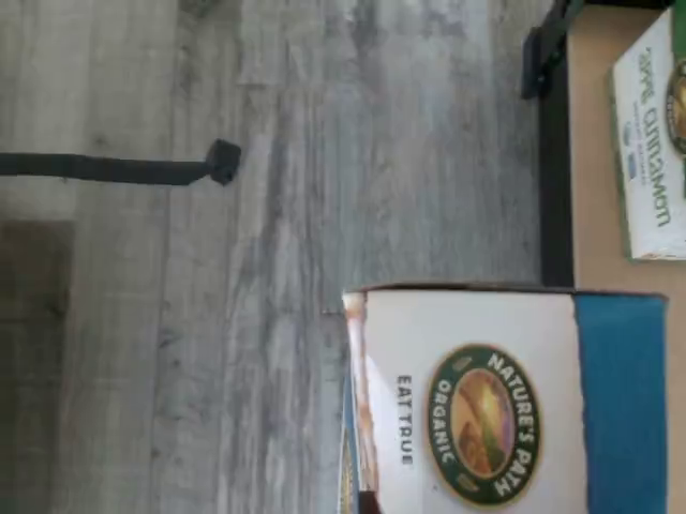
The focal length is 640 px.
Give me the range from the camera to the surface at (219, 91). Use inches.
19.7
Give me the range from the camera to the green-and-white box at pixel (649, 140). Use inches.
14.3
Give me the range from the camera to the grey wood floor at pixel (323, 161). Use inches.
19.3
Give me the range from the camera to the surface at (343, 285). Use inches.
18.6
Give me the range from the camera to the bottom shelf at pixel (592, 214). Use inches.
16.0
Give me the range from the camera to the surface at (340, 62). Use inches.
19.9
